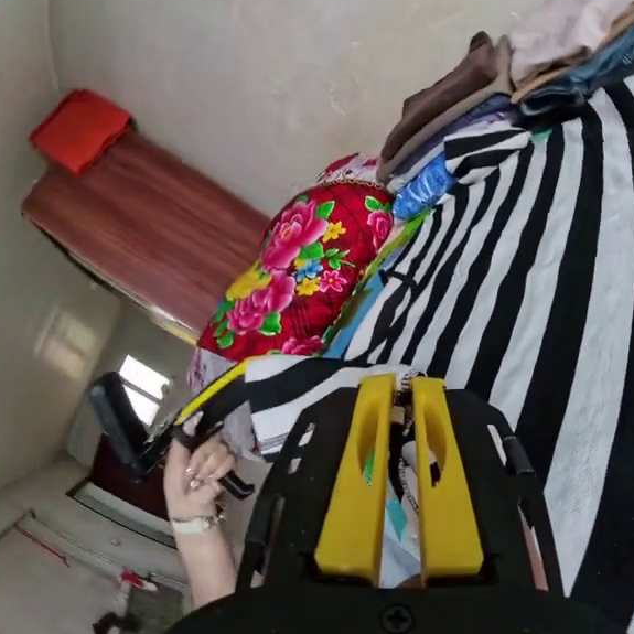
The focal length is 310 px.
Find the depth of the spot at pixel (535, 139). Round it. 48 centimetres
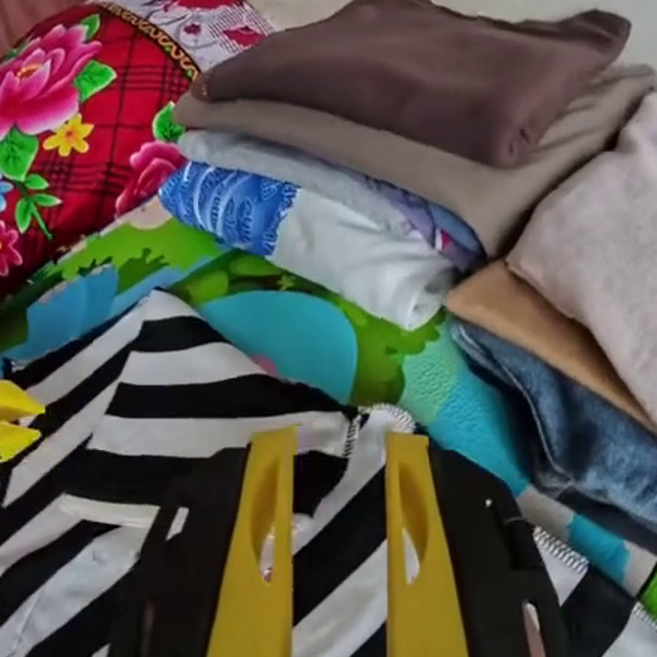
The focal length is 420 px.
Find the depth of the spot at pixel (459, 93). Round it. 31 centimetres
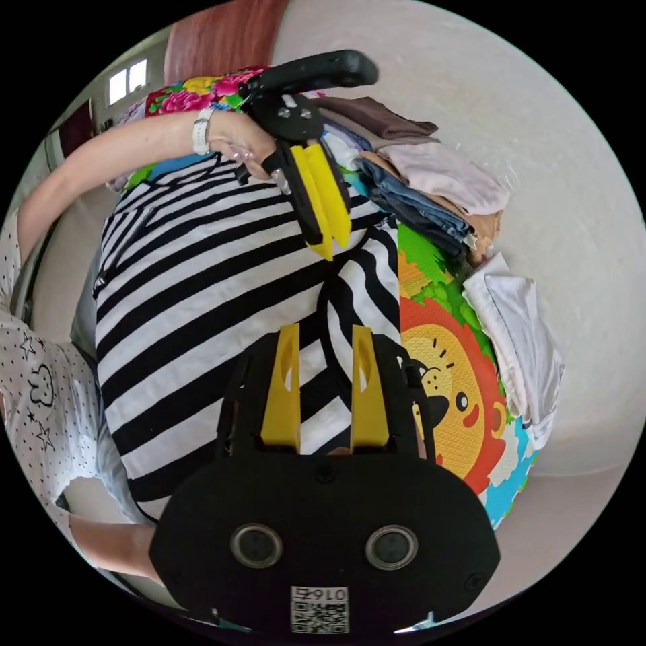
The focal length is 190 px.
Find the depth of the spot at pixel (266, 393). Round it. 7 centimetres
